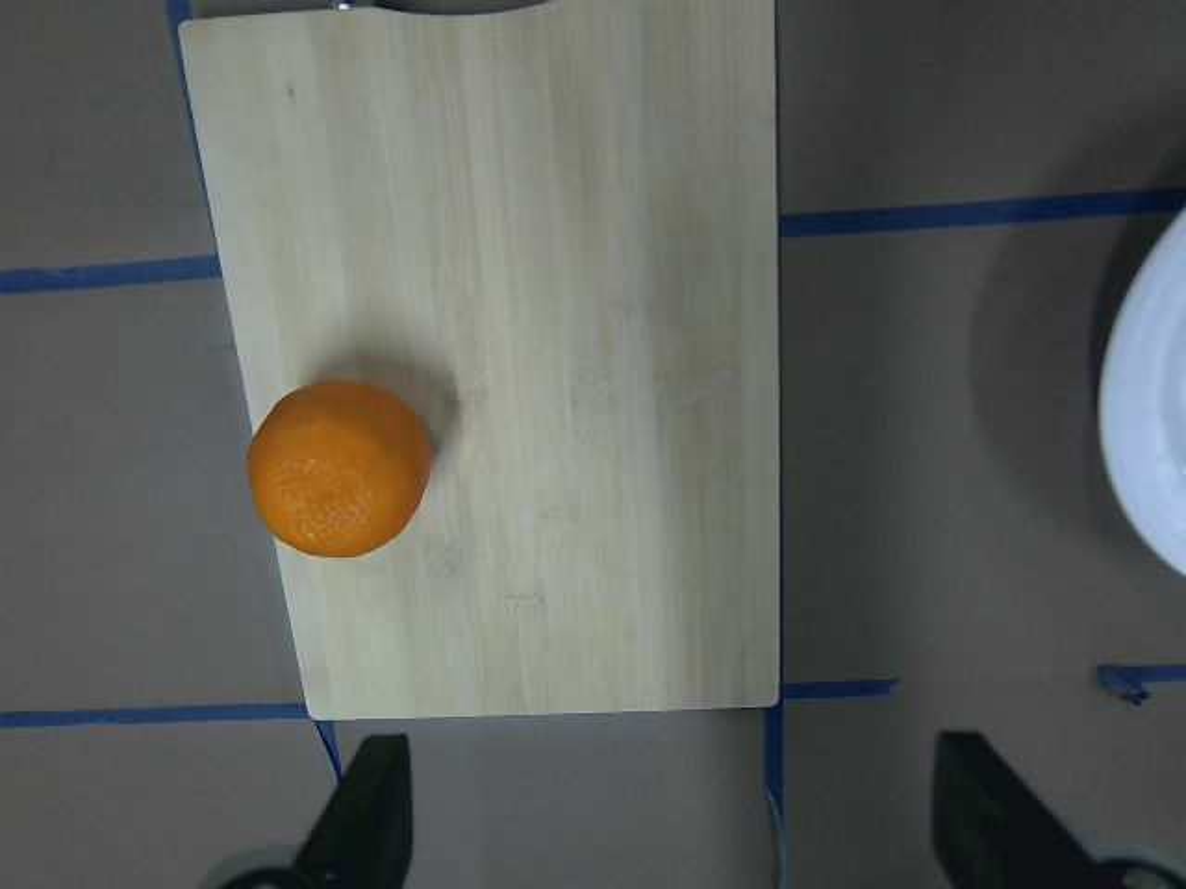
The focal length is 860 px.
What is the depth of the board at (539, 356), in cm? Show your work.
Actual size ≈ 24.3 cm
Endpoints: (241, 365), (776, 350)
Size in pixels = sqrt((776 - 241)^2 + (365 - 350)^2) = 535 px
Distance from the camera = focal length * actual size / size in pixels = 860 * 24.3 / 535 = 39.1 cm
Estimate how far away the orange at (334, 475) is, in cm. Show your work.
Actual size ≈ 7.2 cm
Endpoints: (308, 553), (365, 384)
Size in pixels = sqrt((365 - 308)^2 + (553 - 384)^2) = 178 px
Distance from the camera = focal length * actual size / size in pixels = 860 * 7.2 / 178 = 34.8 cm
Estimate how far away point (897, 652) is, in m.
0.441
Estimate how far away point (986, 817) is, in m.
0.125
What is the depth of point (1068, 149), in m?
0.363
